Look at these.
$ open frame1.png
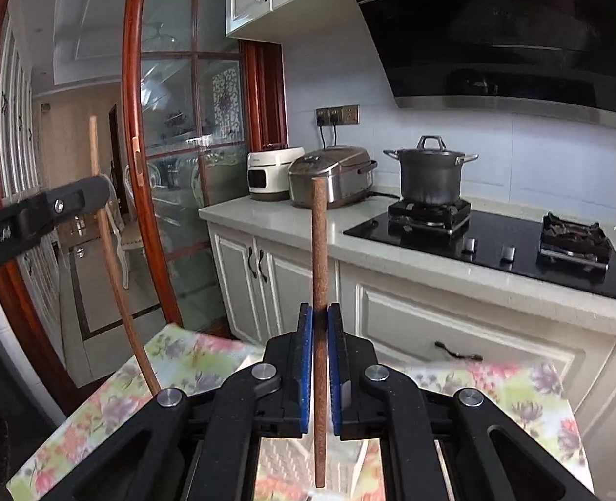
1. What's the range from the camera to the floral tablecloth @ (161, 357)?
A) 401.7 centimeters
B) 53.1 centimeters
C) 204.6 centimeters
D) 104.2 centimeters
B
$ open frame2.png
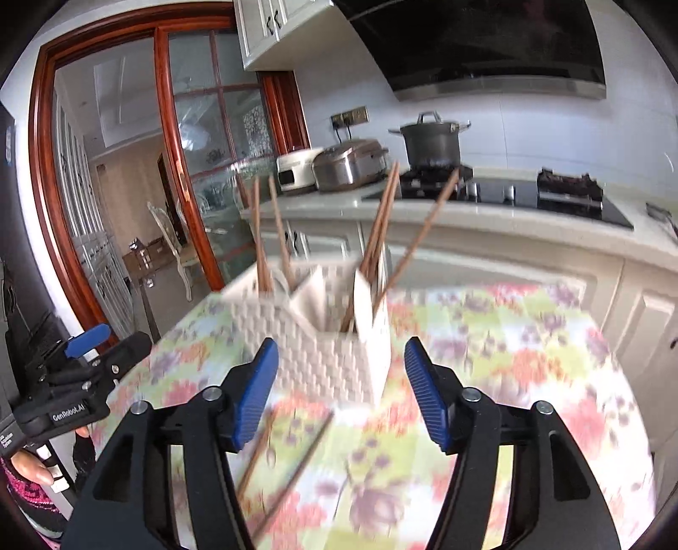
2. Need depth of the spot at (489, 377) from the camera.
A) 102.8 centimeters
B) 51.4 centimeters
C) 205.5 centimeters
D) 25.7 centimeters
D
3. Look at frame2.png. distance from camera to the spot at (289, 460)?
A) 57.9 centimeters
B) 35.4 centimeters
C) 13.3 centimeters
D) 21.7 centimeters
D
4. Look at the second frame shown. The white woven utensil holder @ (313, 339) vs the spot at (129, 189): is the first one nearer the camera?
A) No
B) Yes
B
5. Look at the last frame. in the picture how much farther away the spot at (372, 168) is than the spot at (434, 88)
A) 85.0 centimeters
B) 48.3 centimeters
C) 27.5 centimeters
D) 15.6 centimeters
C
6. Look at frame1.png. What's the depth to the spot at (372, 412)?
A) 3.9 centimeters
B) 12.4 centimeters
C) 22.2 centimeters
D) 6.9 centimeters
D
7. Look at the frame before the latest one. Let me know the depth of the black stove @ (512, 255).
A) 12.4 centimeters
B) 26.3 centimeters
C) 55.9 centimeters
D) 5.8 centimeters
C
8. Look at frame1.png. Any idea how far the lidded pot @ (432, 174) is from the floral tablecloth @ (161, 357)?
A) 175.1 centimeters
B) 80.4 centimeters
B
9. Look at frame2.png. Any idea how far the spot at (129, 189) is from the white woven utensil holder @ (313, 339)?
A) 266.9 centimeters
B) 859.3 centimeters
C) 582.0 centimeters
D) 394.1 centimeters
C
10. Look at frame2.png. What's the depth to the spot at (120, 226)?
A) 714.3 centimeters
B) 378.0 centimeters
B
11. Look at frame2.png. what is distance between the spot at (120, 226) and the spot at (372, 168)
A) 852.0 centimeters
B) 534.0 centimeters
B
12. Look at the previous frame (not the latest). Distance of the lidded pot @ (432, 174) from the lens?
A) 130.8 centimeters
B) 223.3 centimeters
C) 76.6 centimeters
C
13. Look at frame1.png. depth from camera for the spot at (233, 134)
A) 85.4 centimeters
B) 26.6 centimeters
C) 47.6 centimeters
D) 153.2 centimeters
D
